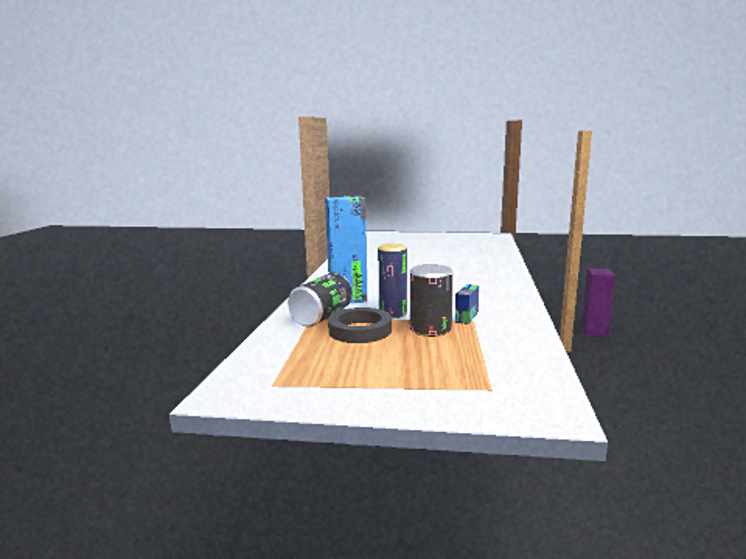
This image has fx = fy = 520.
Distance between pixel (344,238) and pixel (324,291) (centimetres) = 13.6
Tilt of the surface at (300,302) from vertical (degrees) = 0
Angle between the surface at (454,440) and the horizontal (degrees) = 89
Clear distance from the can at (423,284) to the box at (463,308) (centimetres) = 1.9
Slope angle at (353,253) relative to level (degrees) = 90
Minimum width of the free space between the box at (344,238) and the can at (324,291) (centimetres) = 1.1
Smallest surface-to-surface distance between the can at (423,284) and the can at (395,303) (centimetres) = 4.0
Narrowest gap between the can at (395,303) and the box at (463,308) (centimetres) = 9.6
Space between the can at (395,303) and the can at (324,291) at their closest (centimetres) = 5.2
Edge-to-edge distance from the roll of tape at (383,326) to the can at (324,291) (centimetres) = 0.8
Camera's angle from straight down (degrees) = 74
